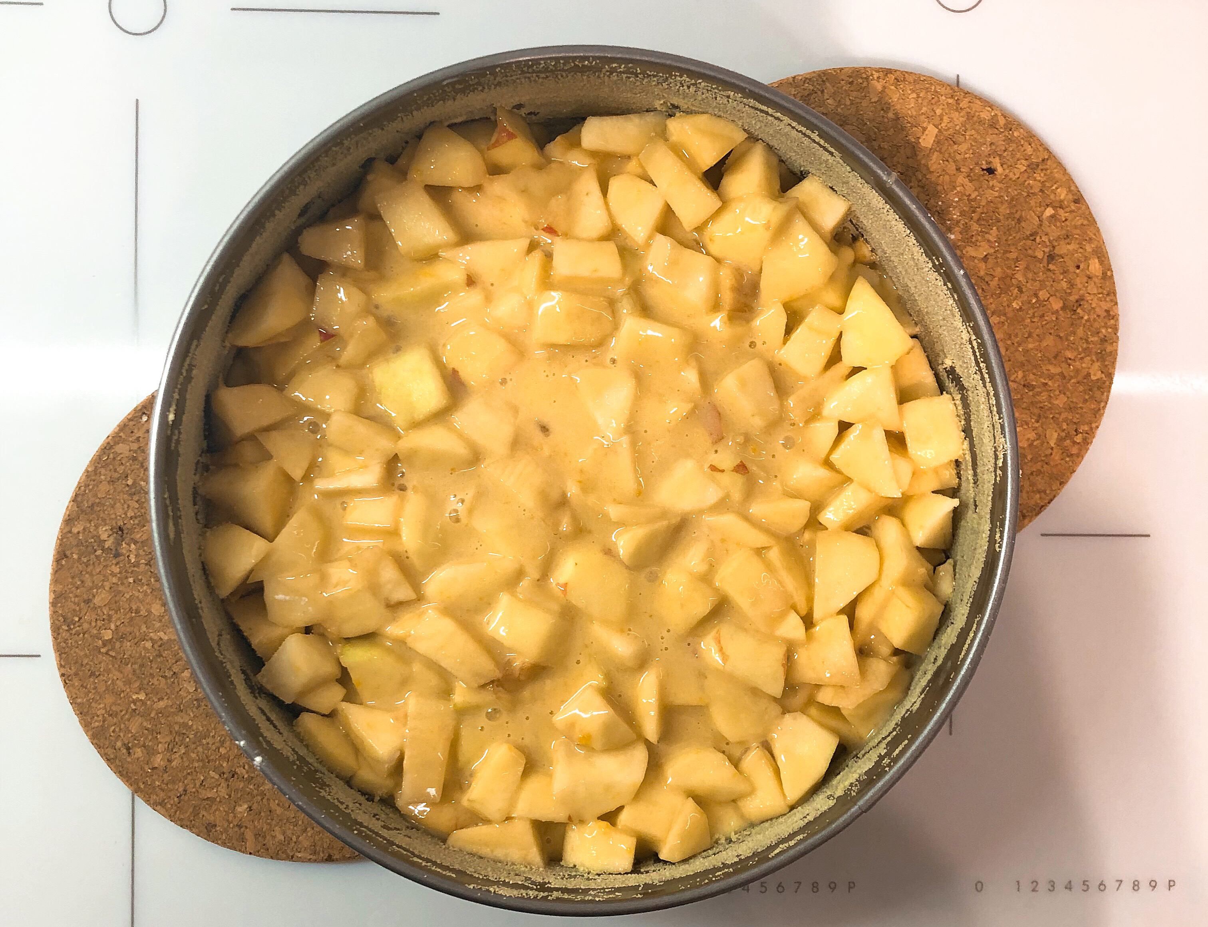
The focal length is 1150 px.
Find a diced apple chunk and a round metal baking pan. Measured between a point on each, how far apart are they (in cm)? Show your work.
Diced apple chunk: pixel (425, 747), depth ≈ 35.6 cm
Round metal baking pan: pixel (555, 100), depth ≈ 37.2 cm
Offset in the image plane ≈ 21.0 cm
Depth offset = 37.2 − 35.6 = 1.6 cm
Total distance = √(offset in the image plane² + depth offset²) = √(21.0² + 1.6²) = 21.1 cm
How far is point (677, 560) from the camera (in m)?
0.367
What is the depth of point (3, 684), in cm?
41.3
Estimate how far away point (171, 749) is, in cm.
40.0
